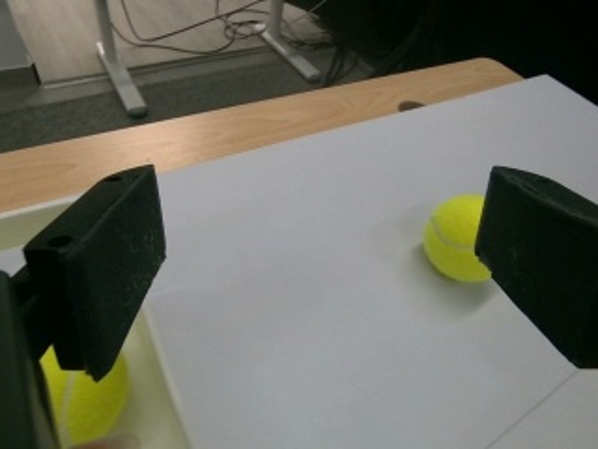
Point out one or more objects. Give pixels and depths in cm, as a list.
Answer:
- tennis ball (90, 397): 18.5 cm

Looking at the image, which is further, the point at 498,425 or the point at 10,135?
the point at 10,135

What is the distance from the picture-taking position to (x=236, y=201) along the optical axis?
0.349 m

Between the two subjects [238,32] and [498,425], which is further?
[238,32]

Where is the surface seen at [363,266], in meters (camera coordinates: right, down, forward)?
(0.051, 0.033, 0.322)

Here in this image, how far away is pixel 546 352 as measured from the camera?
0.294 m

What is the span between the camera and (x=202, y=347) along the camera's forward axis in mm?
259

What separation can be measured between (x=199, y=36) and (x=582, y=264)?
2.224 m

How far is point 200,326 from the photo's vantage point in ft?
0.882

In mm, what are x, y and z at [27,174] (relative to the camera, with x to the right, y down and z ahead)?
(-247, -45, 364)

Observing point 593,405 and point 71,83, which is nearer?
point 593,405

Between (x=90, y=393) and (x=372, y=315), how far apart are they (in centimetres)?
18.5

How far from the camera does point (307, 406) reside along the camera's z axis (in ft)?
0.802

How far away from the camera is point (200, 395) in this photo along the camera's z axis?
24.0cm

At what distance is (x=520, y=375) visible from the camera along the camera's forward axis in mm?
279

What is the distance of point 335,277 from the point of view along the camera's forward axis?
311mm

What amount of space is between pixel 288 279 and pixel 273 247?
1.23 inches

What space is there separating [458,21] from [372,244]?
146.6 cm
